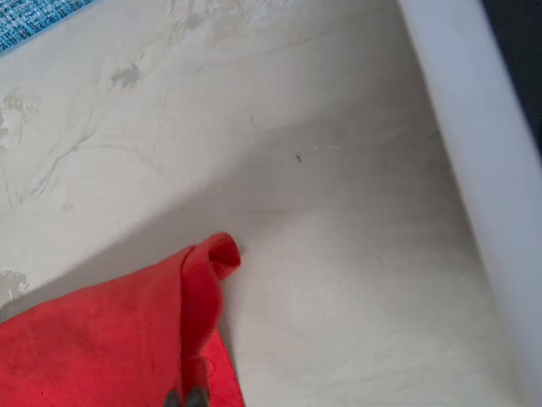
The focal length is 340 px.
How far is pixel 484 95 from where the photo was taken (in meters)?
0.086

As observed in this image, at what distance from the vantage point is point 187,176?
205 millimetres

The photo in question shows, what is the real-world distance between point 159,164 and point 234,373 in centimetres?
12.2

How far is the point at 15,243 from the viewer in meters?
0.212

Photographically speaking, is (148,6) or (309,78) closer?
(309,78)

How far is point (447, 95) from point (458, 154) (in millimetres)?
13

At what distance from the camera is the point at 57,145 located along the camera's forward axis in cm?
22.4

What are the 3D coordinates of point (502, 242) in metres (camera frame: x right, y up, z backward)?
(0.043, -0.008, -0.081)

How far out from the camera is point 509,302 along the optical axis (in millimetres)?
79

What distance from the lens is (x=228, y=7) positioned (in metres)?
0.227

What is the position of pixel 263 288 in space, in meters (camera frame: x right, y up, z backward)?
(-0.005, -0.042, -0.186)

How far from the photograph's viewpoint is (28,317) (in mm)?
185

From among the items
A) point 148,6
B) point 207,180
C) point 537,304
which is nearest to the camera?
point 537,304

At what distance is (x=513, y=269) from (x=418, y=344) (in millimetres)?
107

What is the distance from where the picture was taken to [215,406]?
6.76 inches

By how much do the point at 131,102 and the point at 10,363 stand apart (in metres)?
0.176

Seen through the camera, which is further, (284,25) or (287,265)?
(284,25)

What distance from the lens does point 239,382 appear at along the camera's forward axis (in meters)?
0.177

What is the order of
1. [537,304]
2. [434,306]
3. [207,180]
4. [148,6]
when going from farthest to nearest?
1. [148,6]
2. [207,180]
3. [434,306]
4. [537,304]

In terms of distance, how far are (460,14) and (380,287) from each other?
0.118 m

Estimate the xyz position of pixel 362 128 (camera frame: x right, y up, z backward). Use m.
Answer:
(0.044, 0.035, -0.198)
